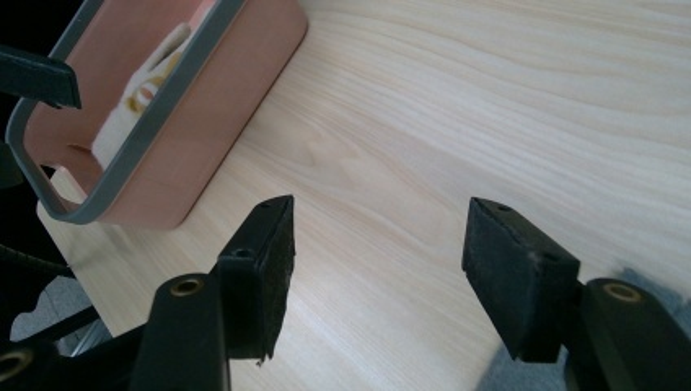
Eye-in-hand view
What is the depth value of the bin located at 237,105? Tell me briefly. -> I'd estimate 304 millimeters.
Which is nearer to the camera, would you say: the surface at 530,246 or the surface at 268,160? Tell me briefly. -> The surface at 530,246 is closer.
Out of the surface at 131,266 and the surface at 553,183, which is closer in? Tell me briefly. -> The surface at 553,183 is nearer the lens.
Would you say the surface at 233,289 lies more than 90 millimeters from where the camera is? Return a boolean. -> False
